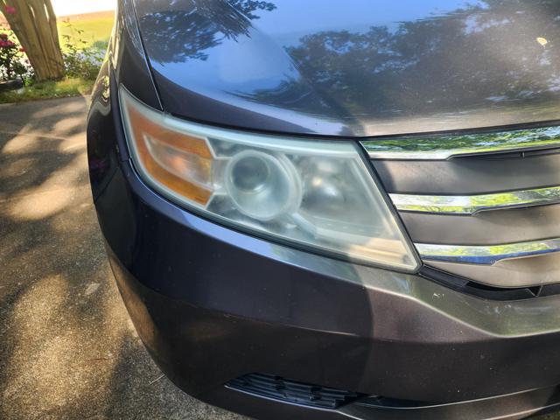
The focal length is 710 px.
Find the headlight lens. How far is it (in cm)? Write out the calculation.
Location: (269, 185)
Edge pixels: (125, 129), (414, 253)
Span in pixels = sqrt((414 - 125)^2 + (253 - 129)^2) = 314 px
Actual span ≈ 53.2 cm
Depth = focal length * actual span / span in pixels = 710 * 53.2 / 314 = 120.3 cm
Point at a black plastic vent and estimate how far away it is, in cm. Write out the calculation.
Location: (293, 391)
Edge pixels: (228, 382), (361, 396)
Span in pixels = sqrt((361 - 228)^2 + (396 - 382)^2) = 134 px
Actual span ≈ 23.9 cm
Depth = focal length * actual span / span in pixels = 710 * 23.9 / 134 = 126.6 cm
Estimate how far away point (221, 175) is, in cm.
121.0
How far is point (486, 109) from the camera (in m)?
1.18
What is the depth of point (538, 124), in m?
1.19
